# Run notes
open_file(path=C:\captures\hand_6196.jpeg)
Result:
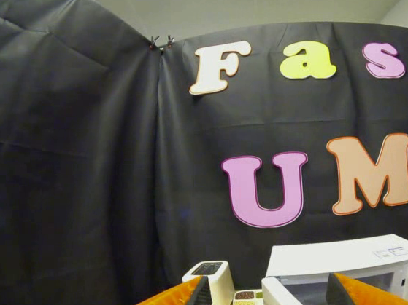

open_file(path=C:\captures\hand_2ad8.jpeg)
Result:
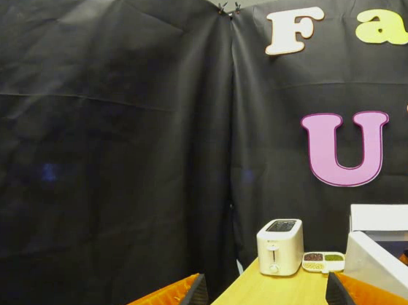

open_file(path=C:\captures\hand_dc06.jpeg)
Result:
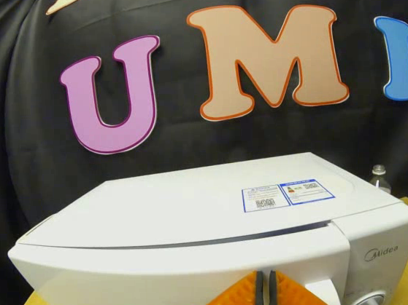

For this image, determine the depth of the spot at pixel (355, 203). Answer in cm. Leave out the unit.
15.5
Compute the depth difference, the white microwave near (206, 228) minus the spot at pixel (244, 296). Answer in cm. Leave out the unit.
7.5
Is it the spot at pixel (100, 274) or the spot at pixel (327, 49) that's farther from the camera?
spot at pixel (327, 49)
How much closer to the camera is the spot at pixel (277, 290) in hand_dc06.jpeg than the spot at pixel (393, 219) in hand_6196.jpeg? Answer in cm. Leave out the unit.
48.2
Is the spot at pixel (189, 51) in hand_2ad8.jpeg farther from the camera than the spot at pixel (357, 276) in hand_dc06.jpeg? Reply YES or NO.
YES.
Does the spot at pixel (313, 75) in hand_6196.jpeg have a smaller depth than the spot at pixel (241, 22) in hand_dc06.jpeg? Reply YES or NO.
NO.
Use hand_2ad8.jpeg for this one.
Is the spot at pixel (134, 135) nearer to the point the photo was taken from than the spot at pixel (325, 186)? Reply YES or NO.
YES.
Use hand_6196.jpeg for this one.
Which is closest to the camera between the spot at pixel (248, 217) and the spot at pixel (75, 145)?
spot at pixel (75, 145)
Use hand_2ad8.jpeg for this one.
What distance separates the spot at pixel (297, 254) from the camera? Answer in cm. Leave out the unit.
58.9
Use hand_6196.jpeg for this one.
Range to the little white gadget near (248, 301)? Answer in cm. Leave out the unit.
59.7
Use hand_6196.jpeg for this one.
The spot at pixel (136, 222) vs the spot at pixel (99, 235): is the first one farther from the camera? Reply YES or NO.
YES.
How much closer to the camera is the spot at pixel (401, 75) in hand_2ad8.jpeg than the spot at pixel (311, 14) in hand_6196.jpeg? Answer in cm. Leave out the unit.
60.6
